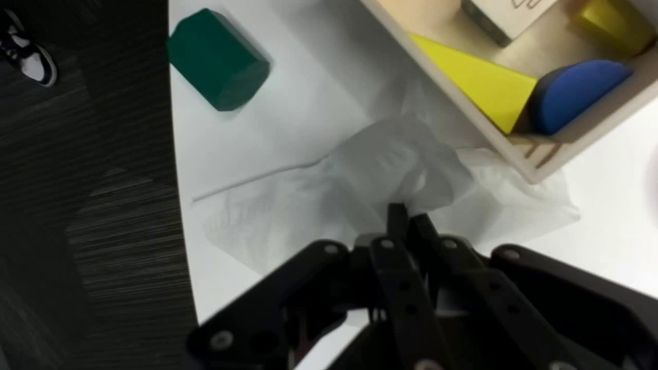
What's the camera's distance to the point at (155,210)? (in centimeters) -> Roughly 119.1 centimeters.
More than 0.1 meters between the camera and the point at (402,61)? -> Yes.
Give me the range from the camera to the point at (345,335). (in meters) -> Roughly 0.122 meters from the viewpoint.
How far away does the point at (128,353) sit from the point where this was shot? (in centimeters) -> 136.5 centimeters, roughly.
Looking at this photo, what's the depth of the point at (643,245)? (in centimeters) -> It's roughly 18.4 centimeters from the lens.
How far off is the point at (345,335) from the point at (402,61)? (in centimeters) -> My estimate is 14.3 centimeters.
